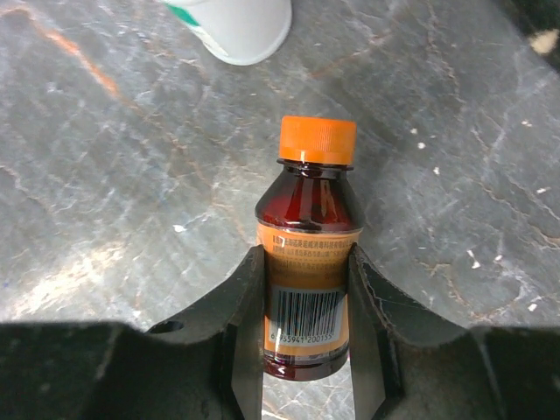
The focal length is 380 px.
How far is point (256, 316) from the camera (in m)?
0.082
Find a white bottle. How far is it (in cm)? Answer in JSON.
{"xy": [241, 26], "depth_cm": 15.7}
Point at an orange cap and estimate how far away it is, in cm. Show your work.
Position in the image: (318, 139)
Opposite edges: (281, 136), (354, 144)
Size in the image = √((354 − 281)² + (144 − 136)²) = 73 px
Real size ≈ 2.7 cm
Depth = focal length × real size ÷ size in the image = 380 × 2.7 ÷ 73 = 14.1 cm
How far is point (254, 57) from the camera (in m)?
0.181
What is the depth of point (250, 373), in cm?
7.7
